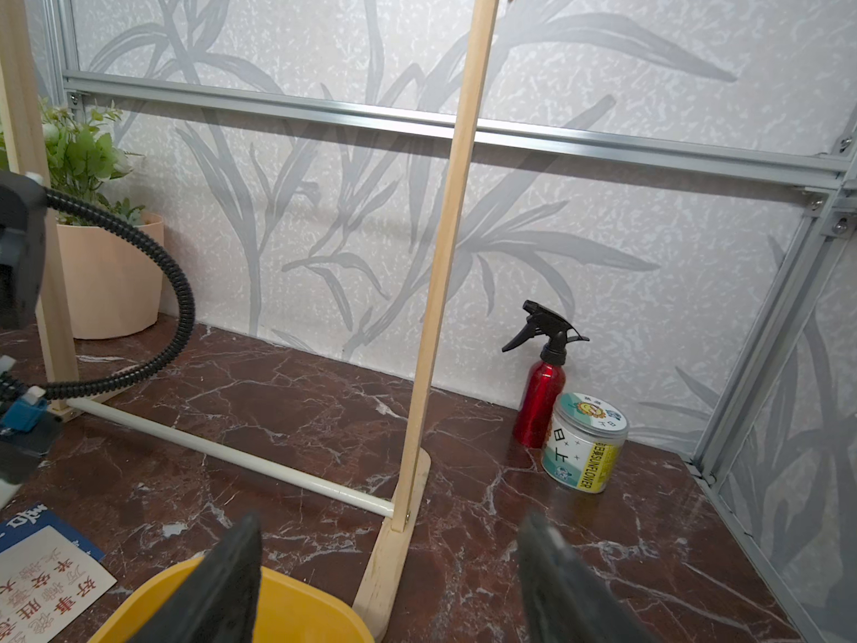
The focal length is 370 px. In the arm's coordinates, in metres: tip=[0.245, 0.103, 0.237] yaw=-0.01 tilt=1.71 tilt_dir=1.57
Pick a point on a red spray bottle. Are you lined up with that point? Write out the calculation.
Red spray bottle: pixel (544, 322)
Where the gripper would land, going straight down: below the image
Error right in the image ≈ 0.210 m
Error up in the image ≈ 0.383 m
Image right, in the arm's axes = (cos(yaw), sin(yaw)) = (cos(-0.01), sin(-0.01)) = (1.000, -0.010)
Image up, in the arm's axes = (-sin(yaw), cos(yaw)) = (0.010, 1.000)
Move = error right × image right + error up × image up = 0.210 × (1.000, -0.010) + 0.383 × (0.010, 1.000) = (0.214, 0.381) m
New position = tip + move = (0.245, 0.103) + (0.214, 0.381) = (0.459, 0.484) m
Length of the move = √(0.214² + 0.381²) = 0.437 m
Lined up (within 0.02 m)? 0.437 ≥ 0.02, so no
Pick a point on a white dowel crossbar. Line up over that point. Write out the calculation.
White dowel crossbar: pixel (298, 478)
Where the gripper would land, going straight down: below the image
Error right in the image ≈ -0.073 m
Error up in the image ≈ 0.241 m
Image right, in the arm's axes = (cos(yaw), sin(yaw)) = (cos(-0.01), sin(-0.01)) = (1.000, -0.010)
Image up, in the arm's axes = (-sin(yaw), cos(yaw)) = (0.010, 1.000)
Move = error right × image right + error up × image up = -0.073 × (1.000, -0.010) + 0.241 × (0.010, 1.000) = (-0.071, 0.242) m
New position = tip + move = (0.245, 0.103) + (-0.071, 0.242) = (0.174, 0.345) m
Length of the move = √((-0.071)² + 0.242²) = 0.252 m
Lined up already (within 0.02 m)? 0.252 ≥ 0.02, so no
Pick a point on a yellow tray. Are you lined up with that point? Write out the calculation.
Yellow tray: pixel (302, 614)
Where the gripper would land, going straight down: below the image
Error right in the image ≈ -0.039 m
Error up in the image ≈ 0.101 m
Image right, in the arm's axes = (cos(yaw), sin(yaw)) = (cos(-0.01), sin(-0.01)) = (1.000, -0.010)
Image up, in the arm's axes = (-sin(yaw), cos(yaw)) = (0.010, 1.000)
Move = error right × image right + error up × image up = -0.039 × (1.000, -0.010) + 0.101 × (0.010, 1.000) = (-0.038, 0.101) m
New position = tip + move = (0.245, 0.103) + (-0.038, 0.101) = (0.207, 0.204) m
Length of the move = √((-0.038)² + 0.101²) = 0.108 m
Lined up (within 0.02 m)? 0.108 ≥ 0.02, so no
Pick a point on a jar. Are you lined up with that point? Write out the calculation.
Jar: pixel (588, 426)
Where the gripper would land, going straight down: below the image
Error right in the image ≈ 0.251 m
Error up in the image ≈ 0.301 m
Image right, in the arm's axes = (cos(yaw), sin(yaw)) = (cos(-0.01), sin(-0.01)) = (1.000, -0.010)
Image up, in the arm's axes = (-sin(yaw), cos(yaw)) = (0.010, 1.000)
Move = error right × image right + error up × image up = 0.251 × (1.000, -0.010) + 0.301 × (0.010, 1.000) = (0.254, 0.298) m
New position = tip + move = (0.245, 0.103) + (0.254, 0.298) = (0.499, 0.401) m
Length of the move = √(0.254² + 0.298²) = 0.392 m
Lined up (within 0.02 m)? 0.392 ≥ 0.02, so no
